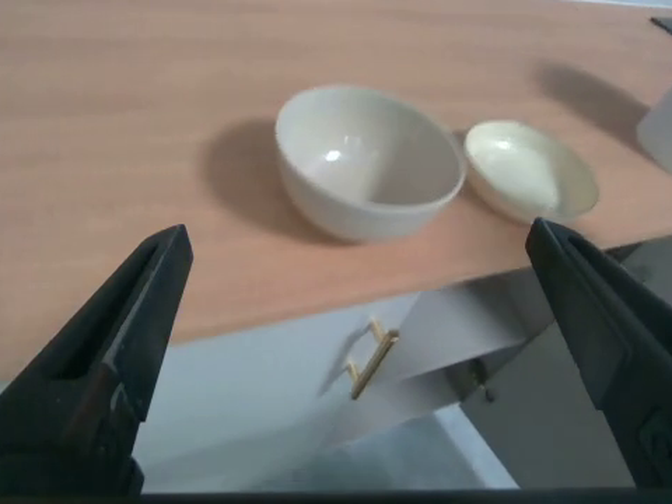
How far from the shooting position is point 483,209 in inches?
14.65

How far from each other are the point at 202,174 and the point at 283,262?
0.318 feet

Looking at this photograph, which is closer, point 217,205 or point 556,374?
point 217,205

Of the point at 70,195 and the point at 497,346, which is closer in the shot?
the point at 70,195

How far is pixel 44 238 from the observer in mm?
256

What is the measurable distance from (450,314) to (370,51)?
1.357ft

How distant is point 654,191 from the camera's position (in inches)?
17.96

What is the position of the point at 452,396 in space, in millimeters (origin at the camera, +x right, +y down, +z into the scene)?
(245, 302, 951)

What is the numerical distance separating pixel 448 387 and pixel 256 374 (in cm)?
67.9

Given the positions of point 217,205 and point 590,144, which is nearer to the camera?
point 217,205

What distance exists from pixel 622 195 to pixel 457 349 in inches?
13.44

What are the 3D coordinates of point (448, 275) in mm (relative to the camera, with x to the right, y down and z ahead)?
(77, 16, 313)

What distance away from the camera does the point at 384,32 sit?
23.53 inches

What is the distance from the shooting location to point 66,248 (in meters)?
0.256

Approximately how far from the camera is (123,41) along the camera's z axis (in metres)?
0.434

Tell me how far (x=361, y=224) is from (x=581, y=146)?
34.5cm

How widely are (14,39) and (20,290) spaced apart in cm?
28.7

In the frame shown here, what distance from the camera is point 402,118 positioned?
0.336 meters

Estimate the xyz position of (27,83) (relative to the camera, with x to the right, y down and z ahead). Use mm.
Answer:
(-244, -133, 355)

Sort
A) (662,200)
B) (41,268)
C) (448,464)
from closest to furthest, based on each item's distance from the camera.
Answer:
(41,268) → (662,200) → (448,464)

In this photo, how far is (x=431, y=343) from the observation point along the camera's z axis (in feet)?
2.270

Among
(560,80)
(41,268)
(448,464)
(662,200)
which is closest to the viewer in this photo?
(41,268)

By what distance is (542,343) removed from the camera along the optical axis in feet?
2.326
